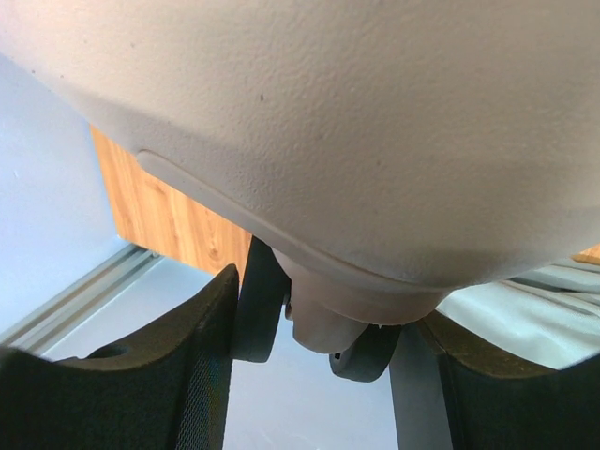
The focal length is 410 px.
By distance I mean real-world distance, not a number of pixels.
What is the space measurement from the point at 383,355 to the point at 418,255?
0.059 meters

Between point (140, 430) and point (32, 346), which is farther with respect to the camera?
point (32, 346)

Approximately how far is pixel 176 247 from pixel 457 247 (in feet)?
1.496

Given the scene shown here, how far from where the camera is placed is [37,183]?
16.59 inches

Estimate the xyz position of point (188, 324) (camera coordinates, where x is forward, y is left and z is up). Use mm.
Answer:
(93, 25, -23)

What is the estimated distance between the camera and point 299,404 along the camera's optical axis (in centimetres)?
41.0

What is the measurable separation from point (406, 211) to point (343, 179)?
11mm

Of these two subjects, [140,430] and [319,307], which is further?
[319,307]

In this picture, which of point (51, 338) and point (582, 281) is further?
point (51, 338)

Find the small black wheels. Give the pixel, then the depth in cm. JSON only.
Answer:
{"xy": [261, 300], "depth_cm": 11.3}

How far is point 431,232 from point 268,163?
0.091 feet

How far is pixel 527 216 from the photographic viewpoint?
0.193 ft

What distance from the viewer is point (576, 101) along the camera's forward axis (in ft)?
0.157

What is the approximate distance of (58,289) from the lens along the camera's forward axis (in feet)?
1.576

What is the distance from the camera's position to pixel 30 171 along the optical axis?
411 millimetres

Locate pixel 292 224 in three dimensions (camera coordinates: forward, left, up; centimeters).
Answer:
(6.9, 0.1, 0.0)

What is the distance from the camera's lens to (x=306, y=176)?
62 millimetres

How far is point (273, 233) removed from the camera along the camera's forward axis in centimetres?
7.3
